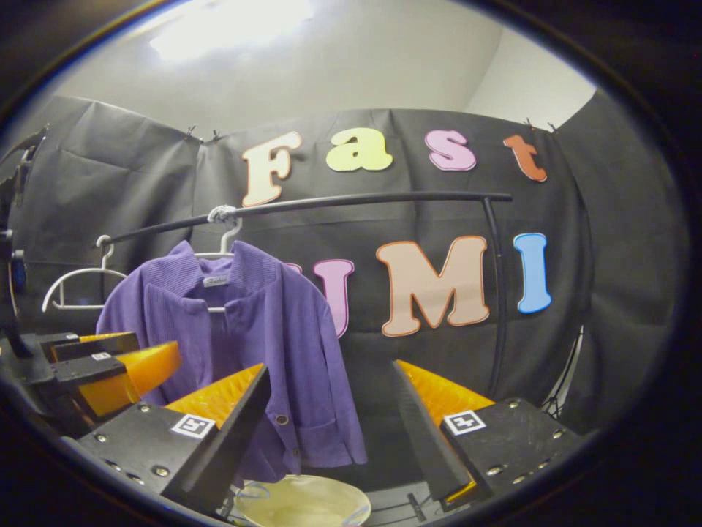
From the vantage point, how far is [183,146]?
29.62 inches

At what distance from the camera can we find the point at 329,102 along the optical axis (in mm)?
828

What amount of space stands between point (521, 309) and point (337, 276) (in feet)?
2.06

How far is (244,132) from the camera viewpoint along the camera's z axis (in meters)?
0.86

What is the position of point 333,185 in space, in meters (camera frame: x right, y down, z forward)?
(-0.053, -0.293, 0.739)

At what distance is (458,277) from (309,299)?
455mm

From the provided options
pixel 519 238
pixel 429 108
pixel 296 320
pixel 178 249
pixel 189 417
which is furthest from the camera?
pixel 429 108

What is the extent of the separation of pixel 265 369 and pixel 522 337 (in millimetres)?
826

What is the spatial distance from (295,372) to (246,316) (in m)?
0.14

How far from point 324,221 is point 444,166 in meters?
0.48

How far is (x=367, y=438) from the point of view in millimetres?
601

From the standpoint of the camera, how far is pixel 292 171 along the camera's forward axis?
0.77 meters

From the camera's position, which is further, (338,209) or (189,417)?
(338,209)

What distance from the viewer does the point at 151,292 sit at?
226 mm

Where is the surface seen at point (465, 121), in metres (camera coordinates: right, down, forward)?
(0.513, -0.692, 0.743)

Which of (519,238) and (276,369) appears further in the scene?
(519,238)

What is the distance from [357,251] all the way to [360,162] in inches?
14.25

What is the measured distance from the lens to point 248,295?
33.2 cm

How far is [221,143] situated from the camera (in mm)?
871

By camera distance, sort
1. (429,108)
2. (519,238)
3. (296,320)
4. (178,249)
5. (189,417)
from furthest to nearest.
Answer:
(429,108)
(519,238)
(296,320)
(178,249)
(189,417)

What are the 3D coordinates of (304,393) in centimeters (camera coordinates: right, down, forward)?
(-7.8, 26.6, 35.9)

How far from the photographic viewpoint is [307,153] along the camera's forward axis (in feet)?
2.56
